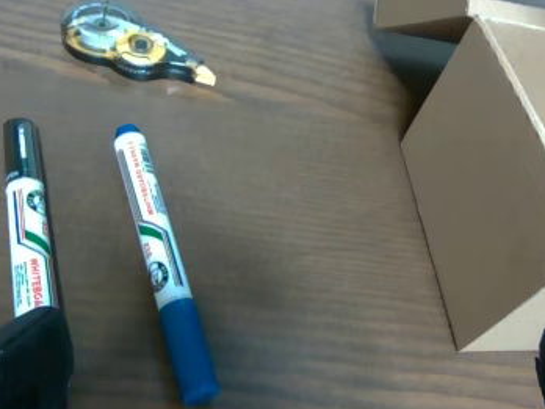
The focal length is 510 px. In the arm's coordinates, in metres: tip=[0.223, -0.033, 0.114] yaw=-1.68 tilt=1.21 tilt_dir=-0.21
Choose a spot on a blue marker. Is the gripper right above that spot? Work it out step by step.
Blue marker: at (163, 262)
Where the gripper would land: below the picture
Error right in the picture ≈ -0.030 m
Error up in the picture ≈ 0.072 m
Picture right, in the arm's axes = (cos(yaw), sin(yaw)) = (cos(-1.68), sin(-1.68)) = (-0.109, -0.994)
Picture up, in the arm's axes = (-sin(yaw), cos(yaw)) = (0.994, -0.109)
Move = error right × picture right + error up × picture up = -0.030 × (-0.109, -0.994) + 0.072 × (0.994, -0.109) = (0.075, 0.022) m
Goal = tip + move = (0.223, -0.033) + (0.075, 0.022) = (0.298, -0.011) m
Distance to move = √(0.075² + 0.022²) = 0.078 m
Lined up (within 0.02 m)? 0.078 ≥ 0.02, so no
